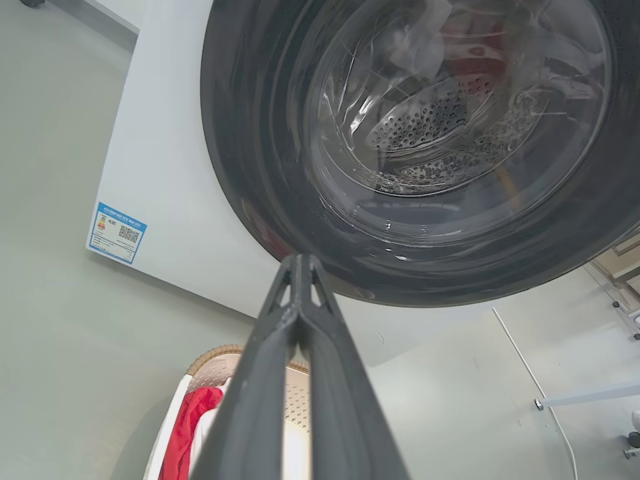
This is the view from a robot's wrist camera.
> What depth does the camera see the spot at 417,93 at?
378 mm
> which one is more distant the spot at 570,78 or the spot at 392,183
the spot at 392,183
> Is distance camera to the spot at 358,95 smaller than 200 mm? Return a boolean.
false
> If I'm looking through this camera, how far away is the spot at 414,89?
375 mm
> Is the spot at 574,124 less than 240 mm out from the lens? Return a boolean.
false
> Find the distance between the spot at 574,124 and the spot at 392,183.
199 mm
> What's the camera's distance to the spot at 513,176?
415 mm
> I'd like to know the distance between the spot at 414,89 and the spot at 417,93.
6 mm
